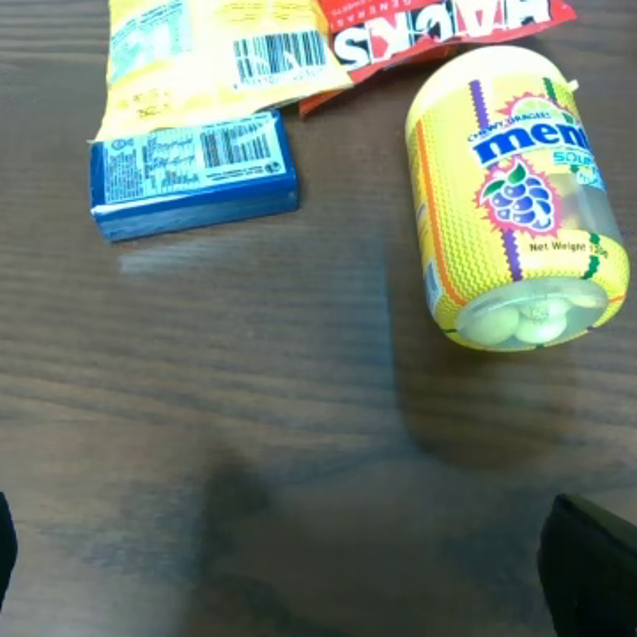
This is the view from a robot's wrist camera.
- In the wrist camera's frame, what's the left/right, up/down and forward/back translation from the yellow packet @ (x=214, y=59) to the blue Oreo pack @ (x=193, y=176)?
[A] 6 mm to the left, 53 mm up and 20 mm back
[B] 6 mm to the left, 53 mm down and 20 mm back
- [B] 6 mm to the left, 53 mm down and 20 mm back
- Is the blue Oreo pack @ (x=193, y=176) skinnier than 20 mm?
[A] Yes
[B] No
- [B] No
